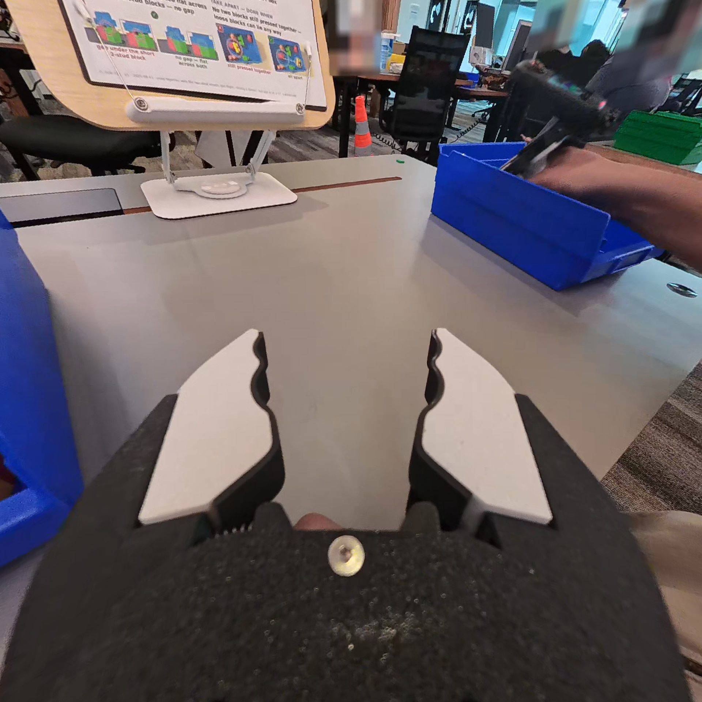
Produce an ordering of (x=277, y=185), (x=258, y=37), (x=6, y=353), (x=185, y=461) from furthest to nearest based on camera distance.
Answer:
(x=277, y=185), (x=258, y=37), (x=6, y=353), (x=185, y=461)

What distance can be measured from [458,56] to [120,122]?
286.9 centimetres

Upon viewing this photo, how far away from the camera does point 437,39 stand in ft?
6.830

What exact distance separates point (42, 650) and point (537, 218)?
478 millimetres

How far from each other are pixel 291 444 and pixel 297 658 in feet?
0.577

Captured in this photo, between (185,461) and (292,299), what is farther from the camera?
(292,299)

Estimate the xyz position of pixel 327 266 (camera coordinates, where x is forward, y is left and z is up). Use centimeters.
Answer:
(37.9, 3.0, 10.8)

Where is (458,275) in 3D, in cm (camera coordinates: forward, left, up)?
(39.1, -14.3, 10.0)

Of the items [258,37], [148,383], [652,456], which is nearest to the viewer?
[148,383]

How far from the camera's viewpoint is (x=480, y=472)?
6.7 centimetres

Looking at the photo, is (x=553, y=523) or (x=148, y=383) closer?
(x=553, y=523)

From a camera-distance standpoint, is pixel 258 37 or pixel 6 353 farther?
pixel 258 37

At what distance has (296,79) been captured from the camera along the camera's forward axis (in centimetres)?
40.9

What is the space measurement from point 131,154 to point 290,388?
68.29 inches

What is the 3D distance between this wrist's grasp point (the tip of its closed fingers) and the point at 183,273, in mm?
285

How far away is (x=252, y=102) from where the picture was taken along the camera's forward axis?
372 mm

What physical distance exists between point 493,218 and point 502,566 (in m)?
0.475

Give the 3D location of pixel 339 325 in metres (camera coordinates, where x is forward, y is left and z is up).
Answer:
(0.302, 0.012, 0.026)

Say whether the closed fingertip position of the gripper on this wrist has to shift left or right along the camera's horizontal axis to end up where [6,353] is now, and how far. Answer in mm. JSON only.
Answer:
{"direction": "left", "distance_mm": 163}

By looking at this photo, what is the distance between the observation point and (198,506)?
6.0cm

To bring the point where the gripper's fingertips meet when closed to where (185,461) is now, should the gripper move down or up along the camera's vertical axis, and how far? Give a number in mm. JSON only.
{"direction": "down", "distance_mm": 35}

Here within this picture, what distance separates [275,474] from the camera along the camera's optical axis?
0.073m

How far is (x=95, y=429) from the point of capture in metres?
0.204

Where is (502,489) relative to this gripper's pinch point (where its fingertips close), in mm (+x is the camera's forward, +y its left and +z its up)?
(-80, -34, -39)

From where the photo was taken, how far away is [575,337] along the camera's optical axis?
32.3cm

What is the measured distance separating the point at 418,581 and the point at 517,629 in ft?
0.046

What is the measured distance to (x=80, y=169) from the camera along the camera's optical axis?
236.7 centimetres
